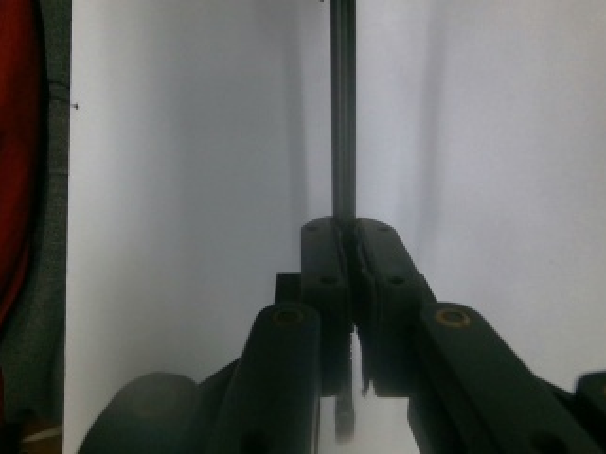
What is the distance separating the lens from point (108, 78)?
0.494ft

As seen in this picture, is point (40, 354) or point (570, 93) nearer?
point (570, 93)

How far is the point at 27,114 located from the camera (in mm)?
198

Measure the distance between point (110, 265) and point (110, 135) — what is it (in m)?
0.049

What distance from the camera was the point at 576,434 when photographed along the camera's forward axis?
4.5 centimetres

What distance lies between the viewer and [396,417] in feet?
0.507

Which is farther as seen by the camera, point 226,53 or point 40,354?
point 40,354

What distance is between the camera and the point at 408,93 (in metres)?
0.146

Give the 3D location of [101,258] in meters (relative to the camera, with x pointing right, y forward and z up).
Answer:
(-0.076, 0.156, -0.012)

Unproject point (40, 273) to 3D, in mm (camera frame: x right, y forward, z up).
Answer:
(-140, 220, -25)

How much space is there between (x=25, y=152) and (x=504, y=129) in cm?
21.4

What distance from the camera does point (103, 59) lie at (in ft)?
0.493

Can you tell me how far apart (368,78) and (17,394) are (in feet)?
0.855

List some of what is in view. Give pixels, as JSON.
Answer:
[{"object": "rod", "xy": [341, 114]}]

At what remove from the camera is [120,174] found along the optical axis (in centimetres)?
15.3

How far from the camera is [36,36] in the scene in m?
0.204

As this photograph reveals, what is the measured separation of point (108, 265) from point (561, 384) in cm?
17.4
